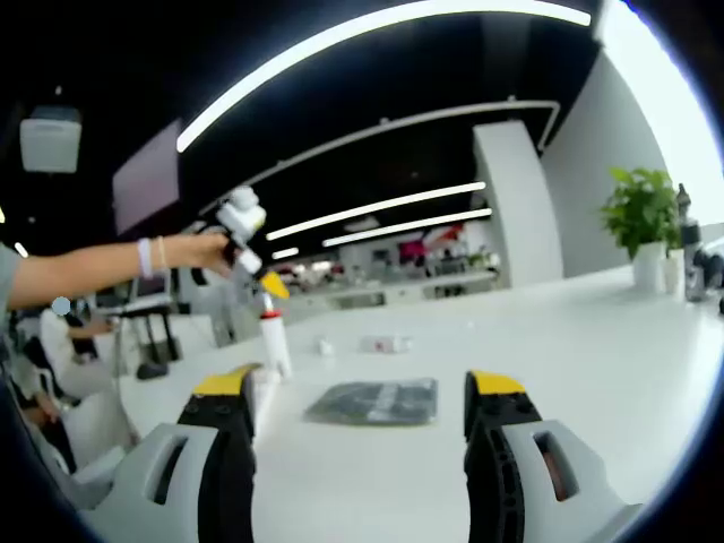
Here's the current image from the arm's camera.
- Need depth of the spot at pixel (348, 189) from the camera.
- Roughly 14.2 feet from the viewpoint.
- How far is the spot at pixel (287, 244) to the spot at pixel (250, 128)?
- About 12.9 feet.
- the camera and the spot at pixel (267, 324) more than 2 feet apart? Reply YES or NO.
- NO.
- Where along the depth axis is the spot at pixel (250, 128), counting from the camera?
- Depth: 7.6 feet.
